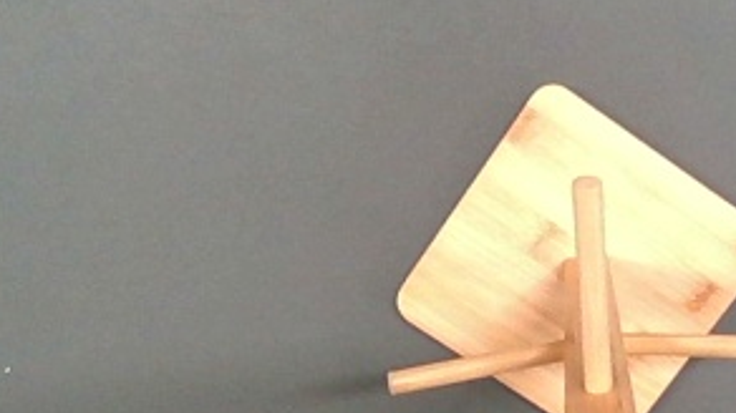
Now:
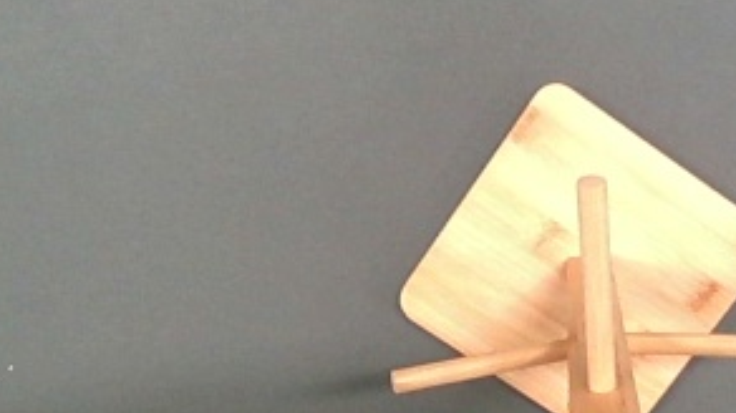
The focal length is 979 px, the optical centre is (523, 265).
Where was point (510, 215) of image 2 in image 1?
[507, 216]
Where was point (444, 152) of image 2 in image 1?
[441, 153]
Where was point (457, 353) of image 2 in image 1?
[454, 354]
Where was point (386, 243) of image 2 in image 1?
[384, 244]
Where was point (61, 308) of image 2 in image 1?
[58, 310]
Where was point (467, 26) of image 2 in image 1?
[464, 27]
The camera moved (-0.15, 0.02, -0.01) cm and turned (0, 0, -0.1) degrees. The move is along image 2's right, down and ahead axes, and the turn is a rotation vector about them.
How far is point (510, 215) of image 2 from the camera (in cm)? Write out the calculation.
Same point in image 1: (507, 216)
Lens distortion: small
Corrected for the turn = (507, 216) rotated by (0, 0, 0.1) degrees = (507, 216)
Shift in x = 507 - 510 = -3 px, too small to triangulate
Depth ≈ 55.7 cm
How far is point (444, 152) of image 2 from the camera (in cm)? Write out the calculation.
Same point in image 1: (441, 153)
Lens distortion: small
Corrected for the turn = (441, 153) rotated by (0, 0, 0.1) degrees = (441, 153)
Shift in x = 441 - 444 = -3 px, too small to triangulate
Depth ≈ 55.9 cm
